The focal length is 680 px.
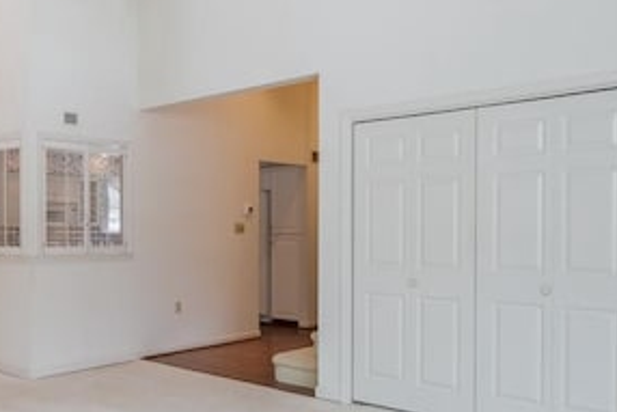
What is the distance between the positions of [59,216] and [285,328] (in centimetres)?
370

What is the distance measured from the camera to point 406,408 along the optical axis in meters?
4.75

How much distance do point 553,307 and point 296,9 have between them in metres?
2.82

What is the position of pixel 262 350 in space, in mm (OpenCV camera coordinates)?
(-502, 1527, 7101)

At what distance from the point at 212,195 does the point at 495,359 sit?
386 centimetres

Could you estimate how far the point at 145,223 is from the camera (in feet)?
21.8

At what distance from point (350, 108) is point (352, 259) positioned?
1.09m

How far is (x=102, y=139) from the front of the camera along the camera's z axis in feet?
20.6

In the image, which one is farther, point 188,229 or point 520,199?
point 188,229

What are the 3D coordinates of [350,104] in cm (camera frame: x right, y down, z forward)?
(28, -71, 502)

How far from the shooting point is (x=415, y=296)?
15.6 feet

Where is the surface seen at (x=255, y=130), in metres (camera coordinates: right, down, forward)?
(-0.63, -0.86, 7.94)

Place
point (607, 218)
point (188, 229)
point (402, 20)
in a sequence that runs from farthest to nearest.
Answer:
point (188, 229) → point (402, 20) → point (607, 218)

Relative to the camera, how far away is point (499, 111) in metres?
4.42

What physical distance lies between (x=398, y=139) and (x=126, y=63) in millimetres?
3049

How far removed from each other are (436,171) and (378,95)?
0.68 metres

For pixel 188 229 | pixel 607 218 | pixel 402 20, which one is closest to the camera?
pixel 607 218

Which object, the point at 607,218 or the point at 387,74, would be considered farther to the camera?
the point at 387,74

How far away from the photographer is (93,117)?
6242 mm

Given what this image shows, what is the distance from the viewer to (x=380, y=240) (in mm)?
4931

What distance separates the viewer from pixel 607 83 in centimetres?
403

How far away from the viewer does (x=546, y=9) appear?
4.24 m

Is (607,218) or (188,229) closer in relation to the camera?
(607,218)
